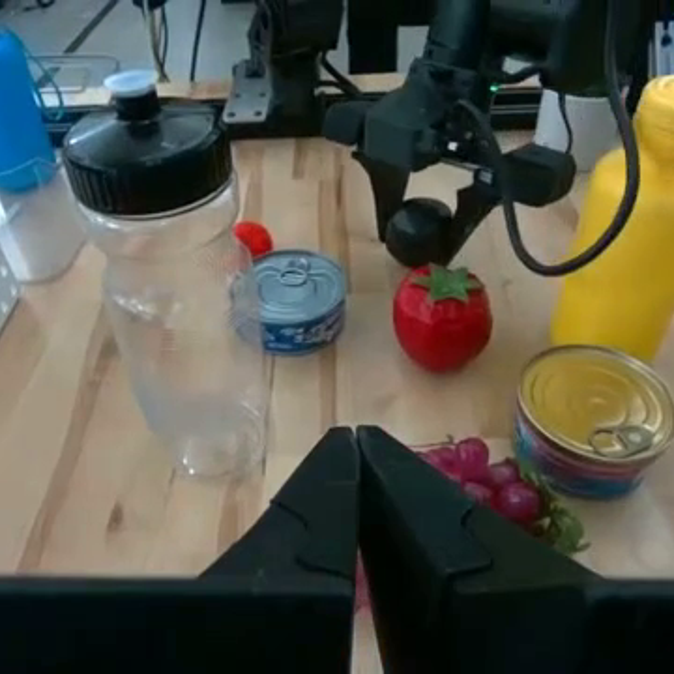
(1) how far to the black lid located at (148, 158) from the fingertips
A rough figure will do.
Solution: Approximately 0.16 metres.
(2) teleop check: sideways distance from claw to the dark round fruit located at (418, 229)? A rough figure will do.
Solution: Right by 0.08 metres.
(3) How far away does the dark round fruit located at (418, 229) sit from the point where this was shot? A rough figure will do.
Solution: Approximately 0.47 metres.
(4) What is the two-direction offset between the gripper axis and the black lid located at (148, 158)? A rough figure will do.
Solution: Left by 0.07 metres and up by 0.04 metres.
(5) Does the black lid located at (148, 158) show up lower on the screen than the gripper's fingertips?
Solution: No.
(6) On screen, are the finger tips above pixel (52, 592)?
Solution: Yes.
